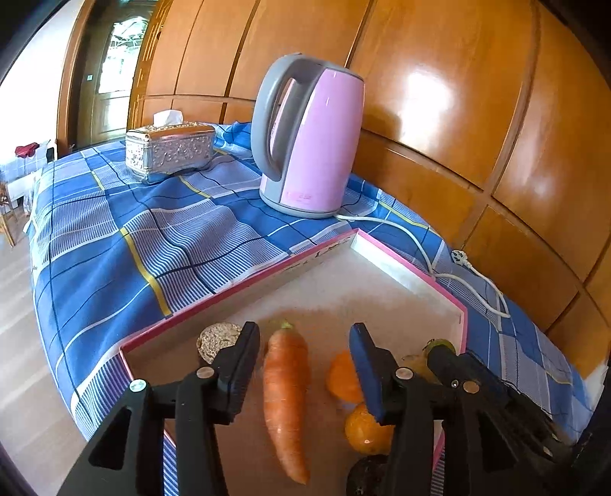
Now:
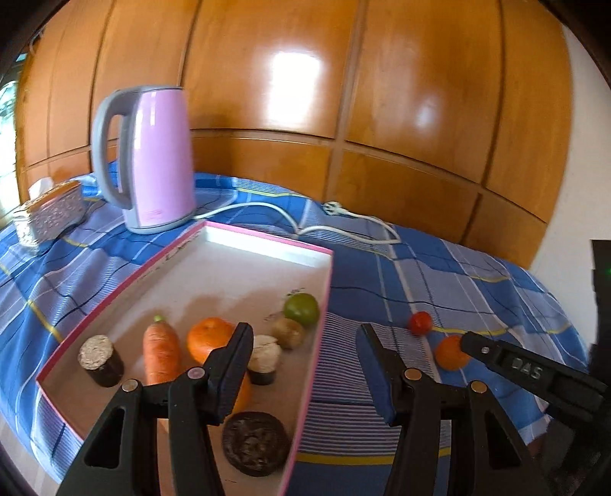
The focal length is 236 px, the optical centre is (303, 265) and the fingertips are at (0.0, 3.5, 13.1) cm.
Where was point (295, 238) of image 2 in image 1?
[435, 280]
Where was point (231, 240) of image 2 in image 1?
[378, 259]
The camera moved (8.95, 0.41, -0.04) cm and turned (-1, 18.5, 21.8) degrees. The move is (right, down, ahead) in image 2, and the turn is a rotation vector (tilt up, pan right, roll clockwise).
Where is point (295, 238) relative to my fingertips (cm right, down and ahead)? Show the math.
Same point in image 1: (435, 280)
Lens distortion: too large to triangulate
Estimated depth ≈ 35.1 cm
Right of the camera = (x - centre x) · depth / focal length = (295 - 303) · 35.1 / 236 = -1.2 cm
Down from the camera = (y - centre y) · depth / focal length = (238 - 265) · 35.1 / 236 = -4.0 cm
From the fingertips = (right, down, depth) - fingertips = (-1.2, -4.0, 35.1) - (0.0, 3.5, 13.1) = (-1.2, -7.5, 22.0) cm
Between the fingers? no
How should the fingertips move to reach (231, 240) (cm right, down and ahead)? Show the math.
Same point in image 1: (378, 259)
Lens distortion: too large to triangulate
Estimated depth ≈ 31.8 cm
Right of the camera ≈ -10.1 cm
Down from the camera ≈ -3.6 cm
From the fingertips = (right, down, depth) - fingertips = (-10.1, -3.6, 31.8) - (0.0, 3.5, 13.1) = (-10.1, -7.1, 18.7) cm
Between the fingers? no
